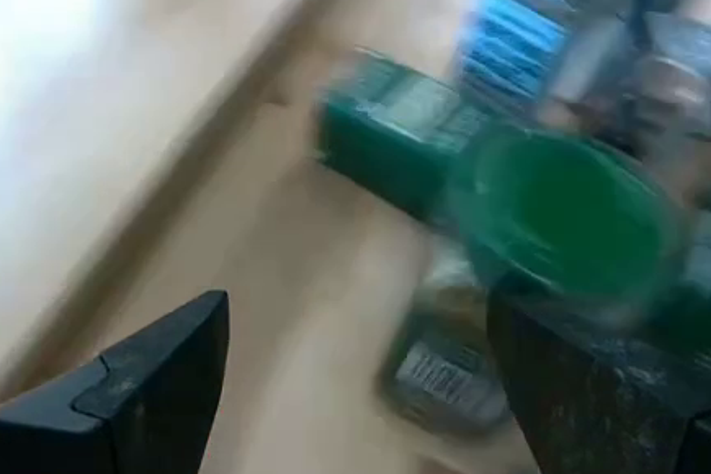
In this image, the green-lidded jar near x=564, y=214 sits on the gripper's right.
